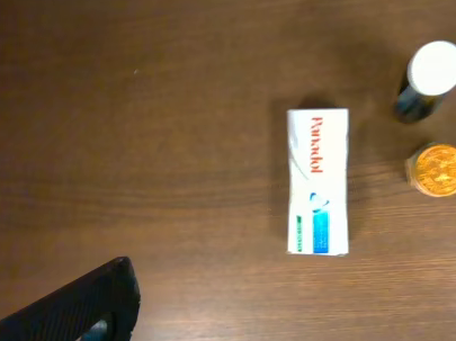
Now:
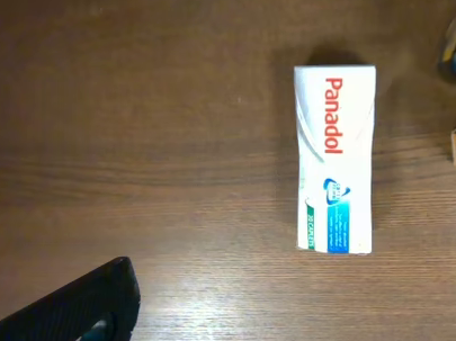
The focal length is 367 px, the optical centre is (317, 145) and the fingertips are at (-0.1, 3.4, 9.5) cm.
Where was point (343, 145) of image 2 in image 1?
[323, 166]
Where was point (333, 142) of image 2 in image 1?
[316, 164]
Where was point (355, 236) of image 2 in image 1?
[333, 239]
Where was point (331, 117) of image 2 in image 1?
[315, 145]
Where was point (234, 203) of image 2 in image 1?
[236, 221]
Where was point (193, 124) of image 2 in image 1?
[206, 156]
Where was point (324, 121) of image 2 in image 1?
[309, 149]
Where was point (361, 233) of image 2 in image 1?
[339, 237]
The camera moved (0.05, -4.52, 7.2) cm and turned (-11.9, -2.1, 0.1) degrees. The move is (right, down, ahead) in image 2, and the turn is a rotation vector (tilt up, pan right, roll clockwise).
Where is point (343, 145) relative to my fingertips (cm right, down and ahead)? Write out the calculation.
Match in image 1: (323, 166)
Lens distortion: small
Corrected for the turn = (323, 166) rotated by (11.9, 2.1, -0.1) degrees = (337, 89)
Parallax in y = 89 - 145 = -56 px
Pixels from centre = 89 - 145 = -56 px
Depth = (focal length * move down - pixels from centre * move ahead) / parallax = (367 * (-4.52) - (-56) * 7.2) / (-56) = (-1658.84 - (-403.2)) / (-56) = -1255.64 / (-56) = 22.4 cm
Right of the camera = (x - centre x) * depth / focal length = (343 - 317) * 22.4 / 367 = 1.6 cm
Down from the camera = (y - centre y) * depth / focal length = (145 - 145) * 22.4 / 367 = 0.0 cm
Offset = (right, down, depth) - fingertips = (1.6, 0.0, 22.4) - (-0.1, 3.4, 9.5) = (1.7, -3.4, 12.9) cm
Would the fingertips close on that exact spot? no
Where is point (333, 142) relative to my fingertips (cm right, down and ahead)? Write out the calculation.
Match in image 1: (316, 164)
Lens distortion: small
Corrected for the turn = (316, 164) rotated by (11.9, 2.1, -0.1) degrees = (330, 87)
Parallax in y = 87 - 142 = -55 px
Pixels from centre = 87 - 145 = -58 px
Depth = (focal length * move down - pixels from centre * move ahead) / parallax = (367 * (-4.52) - (-58) * 7.2) / (-55) = (-1658.84 - (-417.6)) / (-55) = -1241.24 / (-55) = 22.6 cm
Right of the camera = (x - centre x) * depth / focal length = (333 - 317) * 22.6 / 367 = 1.0 cm
Down from the camera = (y - centre y) * depth / focal length = (142 - 145) * 22.6 / 367 = -0.2 cm
Offset = (right, down, depth) - fingertips = (1.0, -0.2, 22.6) - (-0.1, 3.4, 9.5) = (1.1, -3.6, 13.1) cm
Would the fingertips close on that exact spot? no
